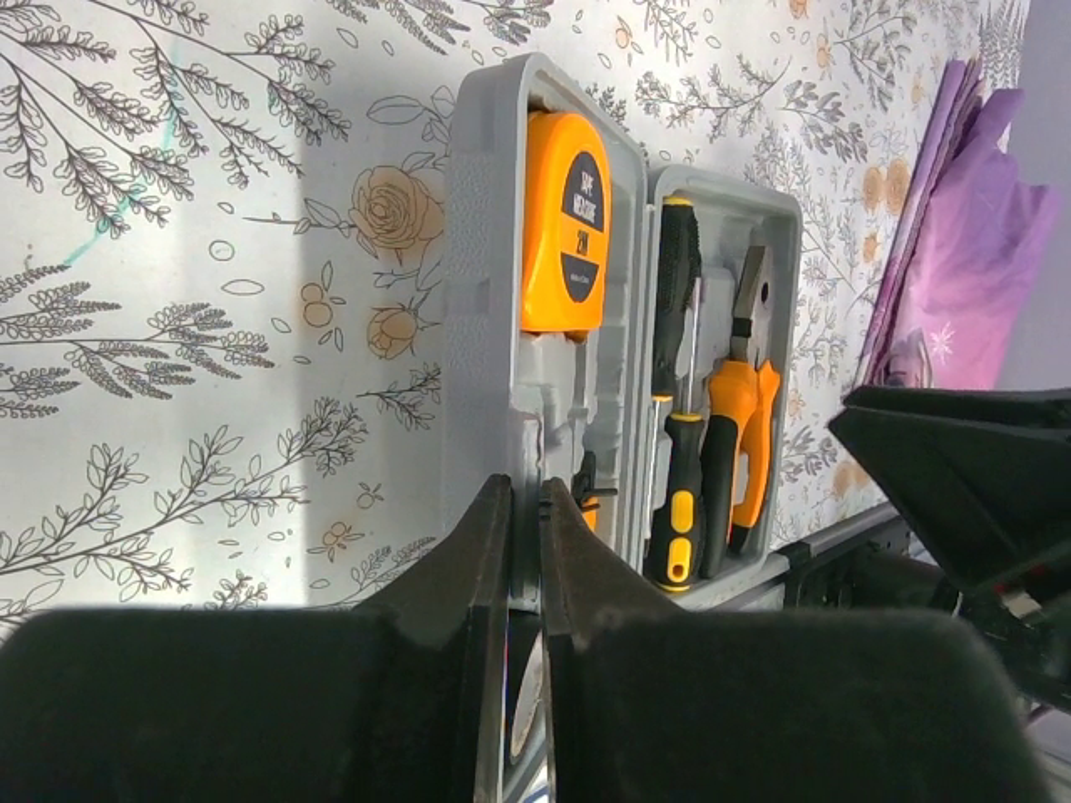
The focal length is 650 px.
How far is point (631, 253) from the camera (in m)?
0.249
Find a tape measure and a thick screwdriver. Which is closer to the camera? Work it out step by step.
Tape measure: at (566, 166), depth ≈ 16.0 cm
Thick screwdriver: at (678, 522), depth ≈ 30.0 cm
Depths: 16.0 < 30.0
Answer: tape measure
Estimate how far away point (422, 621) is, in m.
0.072
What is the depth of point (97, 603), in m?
0.171
